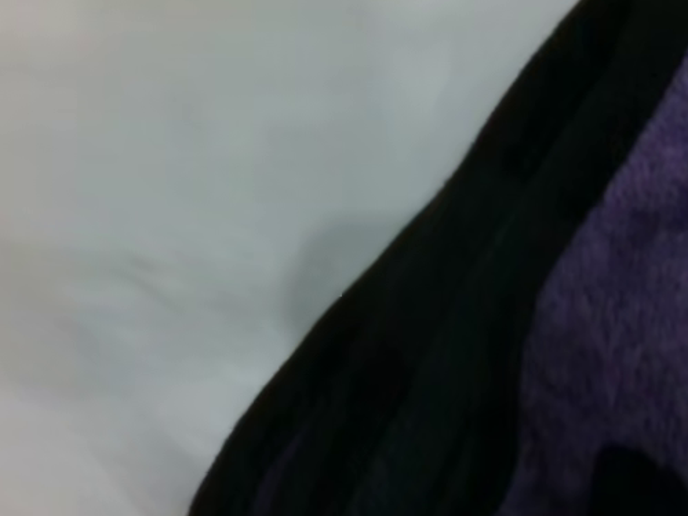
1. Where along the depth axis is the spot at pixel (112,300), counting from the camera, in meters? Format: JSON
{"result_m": 0.128}
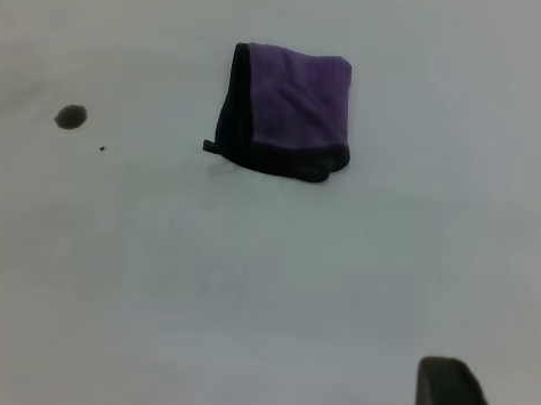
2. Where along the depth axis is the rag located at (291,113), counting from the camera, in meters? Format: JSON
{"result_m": 0.587}
